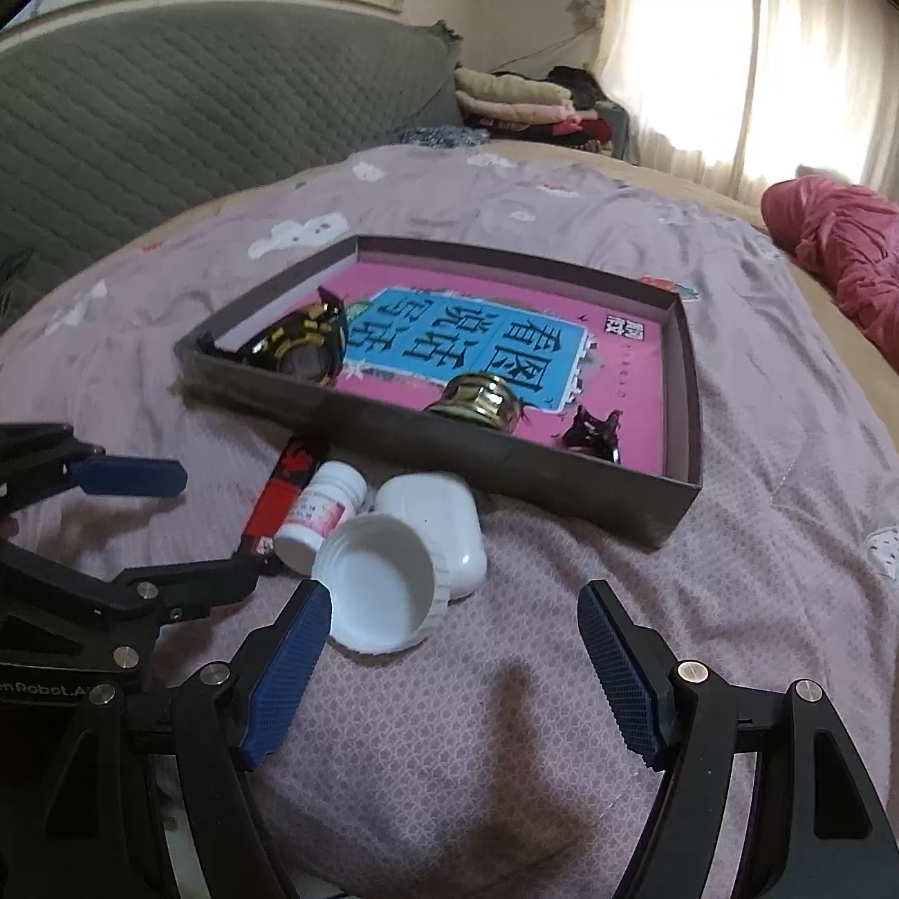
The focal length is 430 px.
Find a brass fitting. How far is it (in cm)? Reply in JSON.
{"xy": [482, 397], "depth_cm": 17.7}
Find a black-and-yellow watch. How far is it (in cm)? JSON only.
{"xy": [300, 341], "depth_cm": 20.1}
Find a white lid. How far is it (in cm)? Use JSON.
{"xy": [382, 585], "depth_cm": 15.3}
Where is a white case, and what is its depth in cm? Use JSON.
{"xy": [437, 521], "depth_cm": 17.1}
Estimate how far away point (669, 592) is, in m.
0.156
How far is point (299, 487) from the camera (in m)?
0.190
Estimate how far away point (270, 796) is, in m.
0.107
